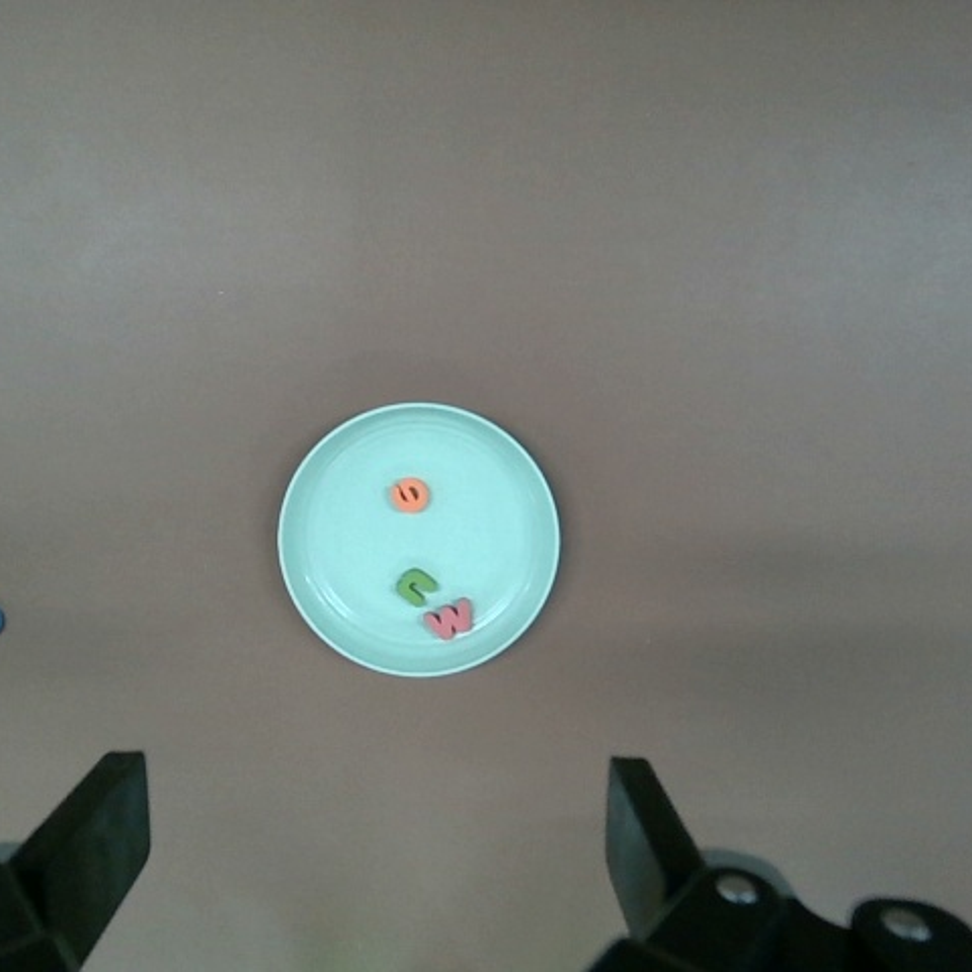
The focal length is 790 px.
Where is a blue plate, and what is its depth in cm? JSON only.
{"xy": [487, 541], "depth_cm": 57.0}
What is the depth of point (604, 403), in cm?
55.7
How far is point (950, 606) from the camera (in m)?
0.573
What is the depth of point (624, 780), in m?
0.136
